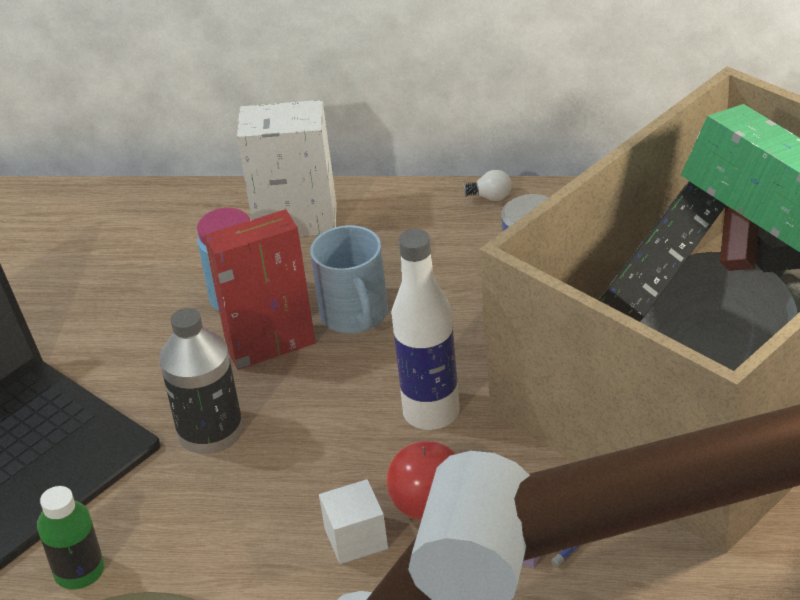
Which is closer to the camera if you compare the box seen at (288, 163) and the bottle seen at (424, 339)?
the bottle
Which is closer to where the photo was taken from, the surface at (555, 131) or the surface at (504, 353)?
the surface at (504, 353)
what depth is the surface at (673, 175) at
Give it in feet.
6.0 ft
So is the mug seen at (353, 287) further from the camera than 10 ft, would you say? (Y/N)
N
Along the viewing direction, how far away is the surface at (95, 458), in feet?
5.7 ft
